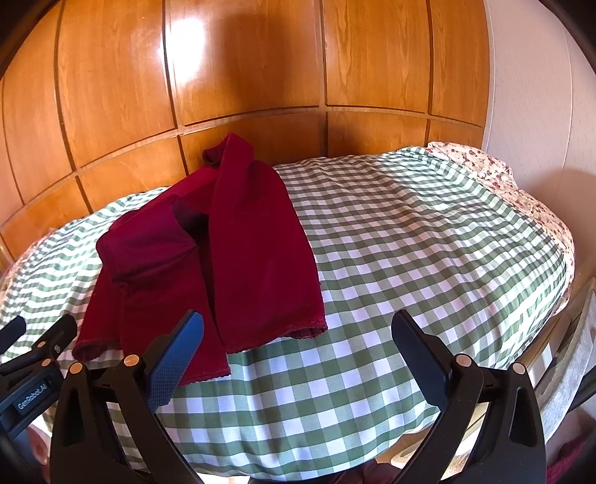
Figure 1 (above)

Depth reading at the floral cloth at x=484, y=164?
55.0 cm
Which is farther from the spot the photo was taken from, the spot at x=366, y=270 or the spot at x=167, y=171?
The spot at x=167, y=171
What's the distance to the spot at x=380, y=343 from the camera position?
19.4 cm
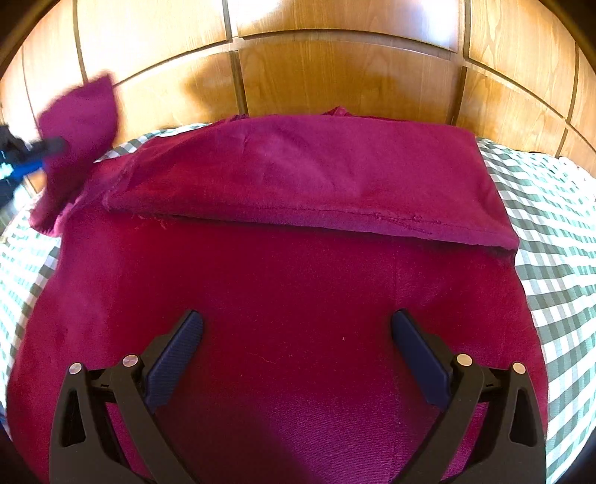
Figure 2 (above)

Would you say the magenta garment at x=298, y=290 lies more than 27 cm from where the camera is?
No
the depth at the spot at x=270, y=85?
31.7 cm
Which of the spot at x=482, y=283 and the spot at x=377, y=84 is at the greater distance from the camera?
The spot at x=377, y=84
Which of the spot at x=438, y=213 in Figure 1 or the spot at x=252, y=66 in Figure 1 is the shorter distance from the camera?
The spot at x=438, y=213 in Figure 1
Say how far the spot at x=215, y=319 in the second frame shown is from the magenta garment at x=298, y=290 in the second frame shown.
4.6 cm
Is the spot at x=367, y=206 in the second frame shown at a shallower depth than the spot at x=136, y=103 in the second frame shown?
Yes
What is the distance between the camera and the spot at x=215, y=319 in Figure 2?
11.0 cm
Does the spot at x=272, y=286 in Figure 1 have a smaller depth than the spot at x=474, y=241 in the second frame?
No
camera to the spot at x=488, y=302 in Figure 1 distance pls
20.8 cm
